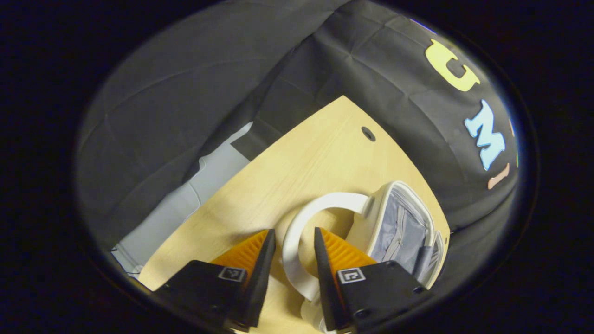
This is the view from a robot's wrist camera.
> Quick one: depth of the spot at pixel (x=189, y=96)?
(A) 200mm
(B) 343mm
(B)
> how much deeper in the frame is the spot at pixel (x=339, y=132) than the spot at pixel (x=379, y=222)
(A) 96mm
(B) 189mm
(B)
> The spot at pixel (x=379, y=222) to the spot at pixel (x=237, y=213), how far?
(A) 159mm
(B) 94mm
(A)
